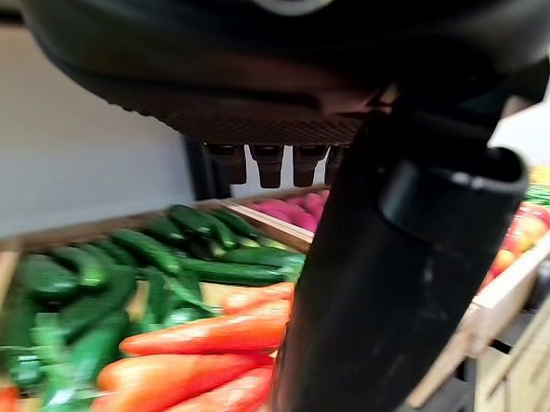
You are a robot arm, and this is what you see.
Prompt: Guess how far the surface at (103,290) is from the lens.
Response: ~0.347 meters

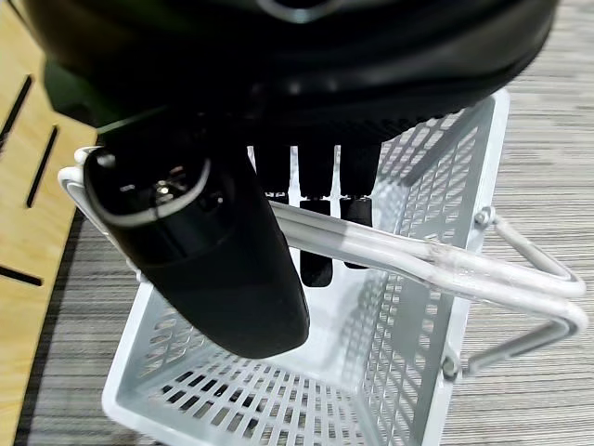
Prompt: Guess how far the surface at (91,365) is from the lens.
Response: ~0.578 meters

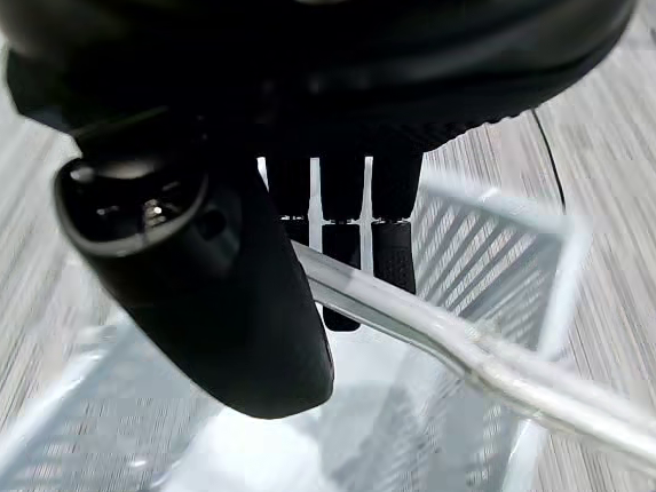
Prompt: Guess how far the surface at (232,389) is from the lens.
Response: ~0.086 meters

